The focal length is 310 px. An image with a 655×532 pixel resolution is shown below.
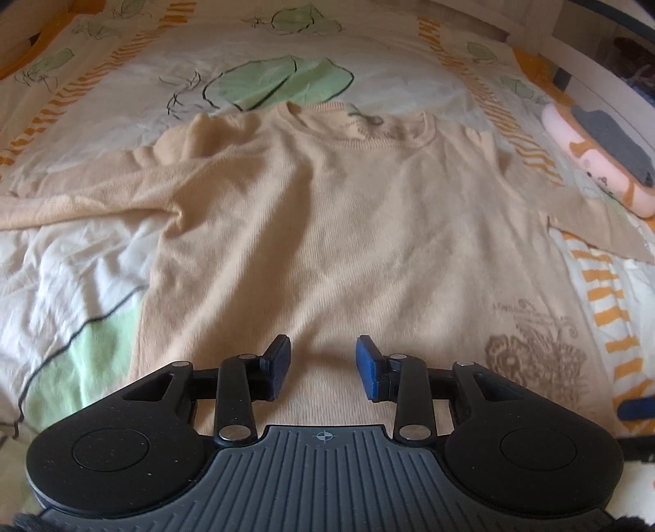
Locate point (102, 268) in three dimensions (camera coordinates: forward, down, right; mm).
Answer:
(181, -4, -162)

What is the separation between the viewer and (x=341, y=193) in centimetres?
24.3

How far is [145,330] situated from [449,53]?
1.07m

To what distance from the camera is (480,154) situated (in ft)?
1.03

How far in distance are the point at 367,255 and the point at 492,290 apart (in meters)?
0.10

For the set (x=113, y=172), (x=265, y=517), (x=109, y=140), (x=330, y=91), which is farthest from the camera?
(x=330, y=91)

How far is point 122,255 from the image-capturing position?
190mm

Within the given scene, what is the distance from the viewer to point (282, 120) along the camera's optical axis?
1.004ft

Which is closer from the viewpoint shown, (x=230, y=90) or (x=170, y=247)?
(x=170, y=247)

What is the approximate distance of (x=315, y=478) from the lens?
0.158ft

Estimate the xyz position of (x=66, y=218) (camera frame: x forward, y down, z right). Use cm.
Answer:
(19.8, -4.9, -23.1)

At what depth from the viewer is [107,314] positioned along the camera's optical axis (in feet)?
0.53

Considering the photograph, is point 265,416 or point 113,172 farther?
point 113,172

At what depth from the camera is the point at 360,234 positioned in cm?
22.2

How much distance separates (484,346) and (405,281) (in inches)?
2.80

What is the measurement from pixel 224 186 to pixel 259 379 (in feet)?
0.59

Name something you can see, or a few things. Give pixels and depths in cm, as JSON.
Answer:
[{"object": "sweater", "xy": [328, 213], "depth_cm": 23.1}, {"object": "bedspread", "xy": [74, 278], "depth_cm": 16.9}]

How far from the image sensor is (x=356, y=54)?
52.0cm
